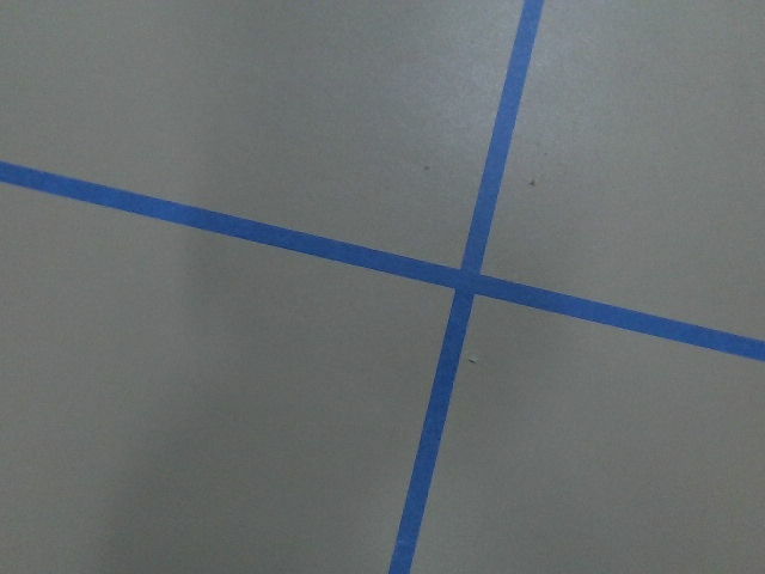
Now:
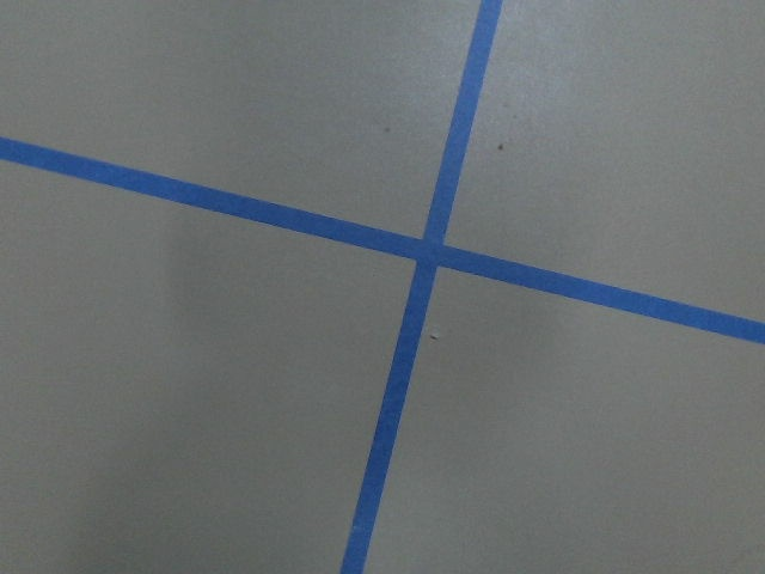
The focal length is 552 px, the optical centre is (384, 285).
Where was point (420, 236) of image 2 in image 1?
[458, 266]
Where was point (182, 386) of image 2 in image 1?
[238, 408]
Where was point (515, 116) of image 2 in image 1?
[546, 154]
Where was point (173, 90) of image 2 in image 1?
[230, 133]
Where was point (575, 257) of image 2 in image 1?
[604, 285]
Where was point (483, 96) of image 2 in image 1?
[515, 135]
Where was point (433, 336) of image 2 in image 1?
[471, 360]
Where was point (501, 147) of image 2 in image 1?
[533, 183]
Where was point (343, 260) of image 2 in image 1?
[387, 289]
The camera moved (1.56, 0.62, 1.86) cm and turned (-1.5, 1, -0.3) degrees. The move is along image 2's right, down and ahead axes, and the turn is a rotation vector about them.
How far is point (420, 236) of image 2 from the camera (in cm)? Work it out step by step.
Same point in image 1: (458, 266)
Lens distortion: small
With the camera's turn undone = (458, 266) rotated by (1.5, -1, 0.3) degrees = (448, 252)
Shift in x = 448 − 420 = 28 px
Pixels from centre = 448 − 384 = 64 px
Depth = (focal length × move right − pixels from centre × move ahead) / shift = (552 × 1.56 − 64 × 1.86) / 28 = (861.12 − 119.04) / 28 = 742.08 / 28 = 26.5 cm
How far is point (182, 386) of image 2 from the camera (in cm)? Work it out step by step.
Same point in image 1: (238, 408)
Lens distortion: small
With the camera's turn undone = (238, 408) rotated by (1.5, -1, 0.3) degrees = (228, 393)
Shift in x = 228 − 182 = 46 px
Pixels from centre = 228 − 384 = -156 px
Depth = (focal length × move right − pixels from centre × move ahead) / shift = (552 × 1.56 − (-156) × 1.86) / 46 = (861.12 − (-290.16)) / 46 = 1151.28 / 46 = 25.0 cm
